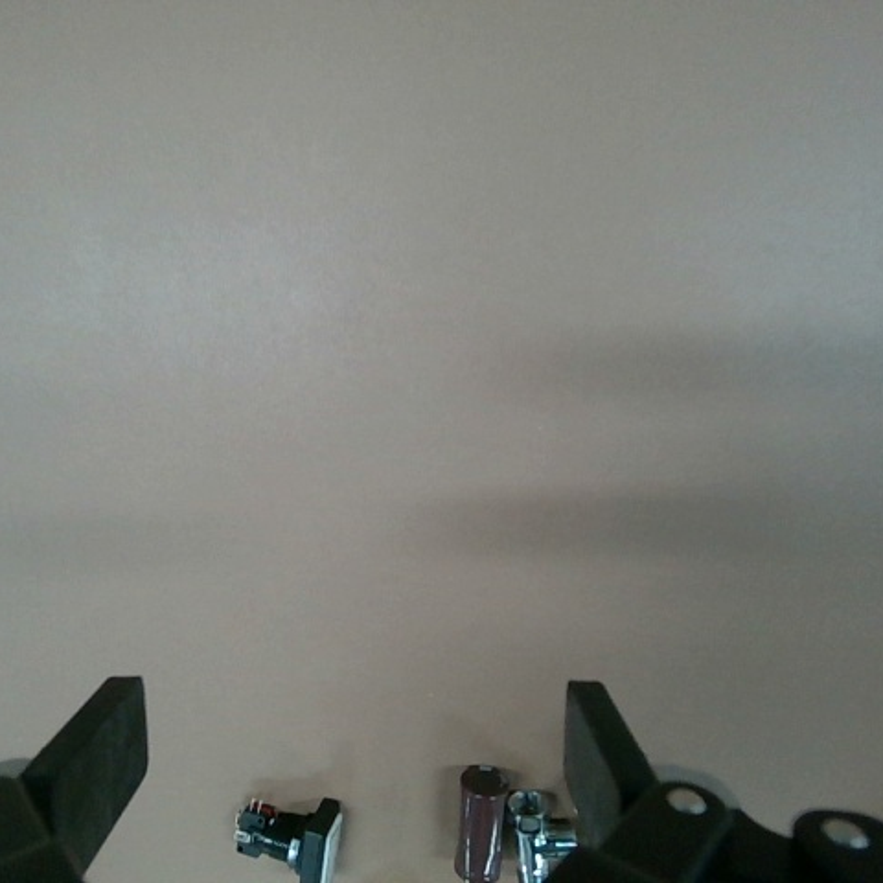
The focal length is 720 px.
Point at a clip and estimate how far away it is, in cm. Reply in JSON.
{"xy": [298, 834], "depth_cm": 43.3}
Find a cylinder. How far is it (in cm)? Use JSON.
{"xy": [481, 821], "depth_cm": 41.2}
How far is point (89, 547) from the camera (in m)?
0.43
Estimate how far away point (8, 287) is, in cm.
40.4
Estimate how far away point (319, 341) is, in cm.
39.5
